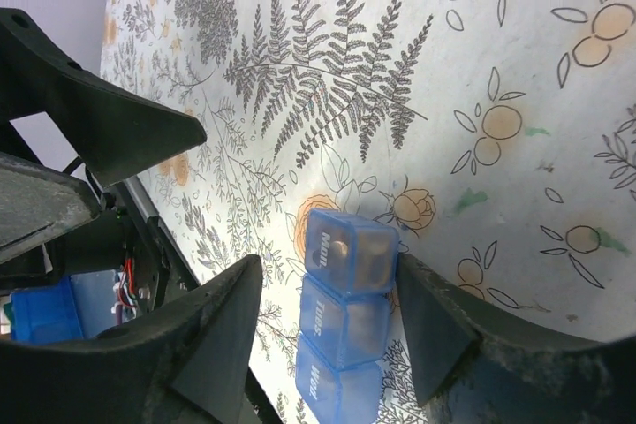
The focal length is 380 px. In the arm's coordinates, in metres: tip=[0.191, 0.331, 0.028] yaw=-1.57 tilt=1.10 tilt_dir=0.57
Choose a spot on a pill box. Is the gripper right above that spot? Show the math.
Pill box: at (351, 243)
Going straight down, the gripper lands at: (328, 263)
Gap right in the picture ~ 0.019 m
Gap up in the picture ~ 0.010 m
Picture right, in the arm's axes = (cos(yaw), sin(yaw)) = (cos(-1.57), sin(-1.57)) = (0.001, -1.000)
Picture up, in the arm's axes = (-sin(yaw), cos(yaw)) = (1.000, 0.001)
Move = gap right * picture right + gap up * picture up = 0.019 * (0.001, -1.000) + 0.010 * (1.000, 0.001) = (0.010, -0.019) m
New position = tip + move = (0.191, 0.331) + (0.010, -0.019) = (0.201, 0.312) m
Distance to move = sqrt(0.010**2 + (-0.019)**2) = 0.021 m
Lined up (within 0.02 m)? 0.021 >= 0.02, so no
